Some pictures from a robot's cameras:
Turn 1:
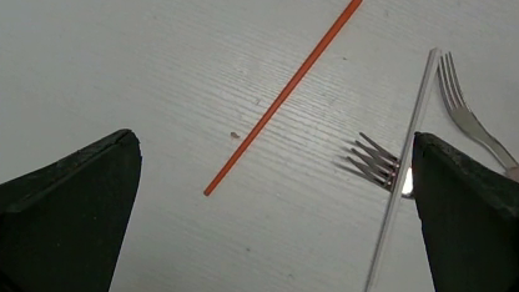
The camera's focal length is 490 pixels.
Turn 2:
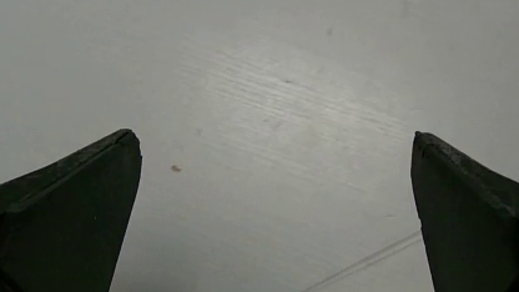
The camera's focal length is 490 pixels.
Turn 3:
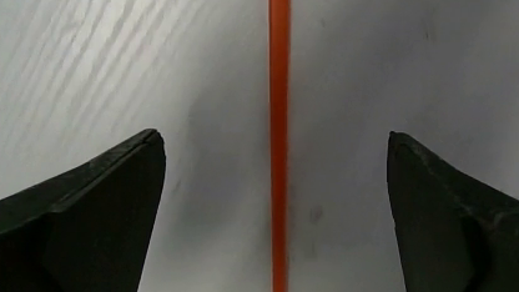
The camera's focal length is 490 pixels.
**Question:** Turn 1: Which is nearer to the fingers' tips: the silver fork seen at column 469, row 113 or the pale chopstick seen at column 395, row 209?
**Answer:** Of the silver fork seen at column 469, row 113 and the pale chopstick seen at column 395, row 209, the fingers are closer to the pale chopstick.

